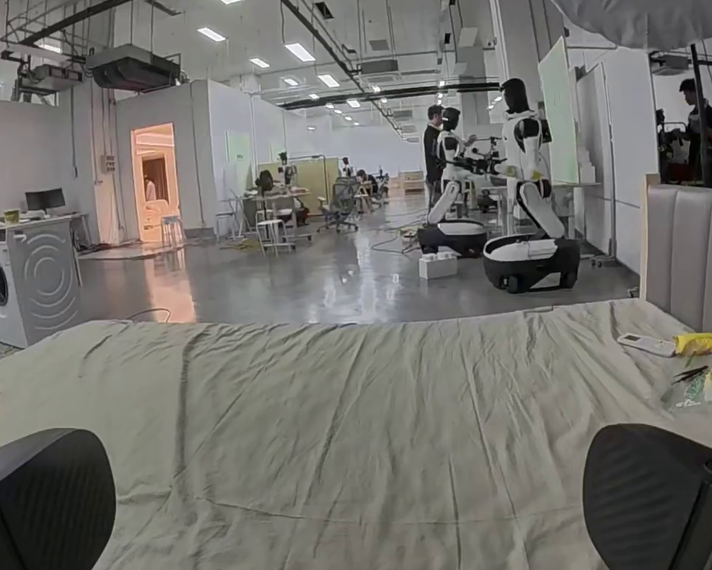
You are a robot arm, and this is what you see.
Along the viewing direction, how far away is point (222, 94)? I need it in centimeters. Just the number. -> 695.2
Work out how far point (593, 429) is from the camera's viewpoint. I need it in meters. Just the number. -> 0.607
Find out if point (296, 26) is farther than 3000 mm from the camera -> Yes
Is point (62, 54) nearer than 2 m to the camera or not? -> No
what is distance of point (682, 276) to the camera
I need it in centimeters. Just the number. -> 87.4
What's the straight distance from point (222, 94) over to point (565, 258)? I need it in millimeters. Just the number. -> 6668
